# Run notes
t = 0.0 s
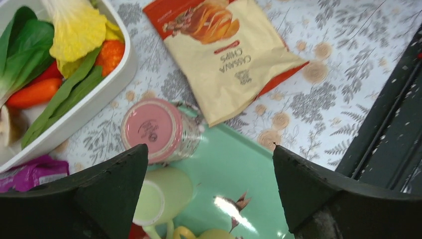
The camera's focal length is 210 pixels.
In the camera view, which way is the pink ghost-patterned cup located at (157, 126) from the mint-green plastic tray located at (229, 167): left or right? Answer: left
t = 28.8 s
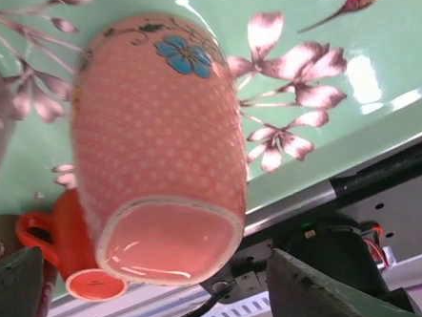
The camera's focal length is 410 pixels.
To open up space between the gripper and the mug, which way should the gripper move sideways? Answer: right
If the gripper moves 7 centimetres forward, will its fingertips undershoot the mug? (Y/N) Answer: N
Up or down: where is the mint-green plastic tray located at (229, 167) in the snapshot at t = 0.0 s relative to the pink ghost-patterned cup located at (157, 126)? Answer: down
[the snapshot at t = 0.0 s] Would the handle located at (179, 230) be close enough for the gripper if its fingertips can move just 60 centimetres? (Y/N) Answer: Y
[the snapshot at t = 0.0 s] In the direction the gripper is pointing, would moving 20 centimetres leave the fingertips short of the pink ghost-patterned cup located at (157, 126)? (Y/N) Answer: N
